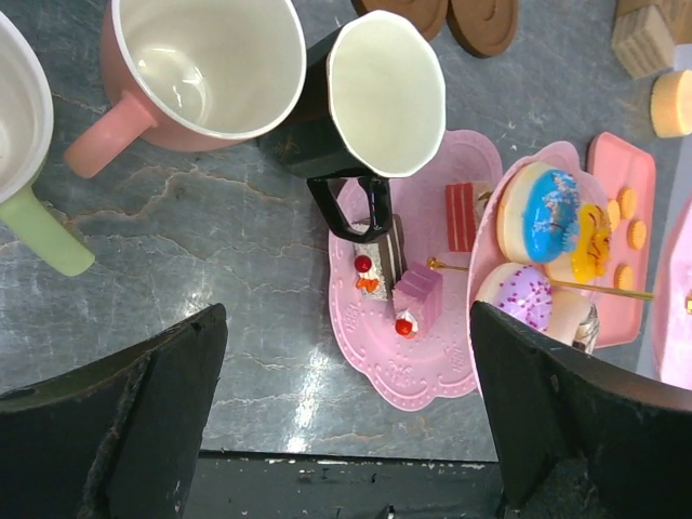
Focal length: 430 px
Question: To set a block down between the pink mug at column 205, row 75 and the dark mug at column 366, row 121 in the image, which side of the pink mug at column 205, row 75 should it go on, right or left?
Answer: right

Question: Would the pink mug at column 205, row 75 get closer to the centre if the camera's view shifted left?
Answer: yes

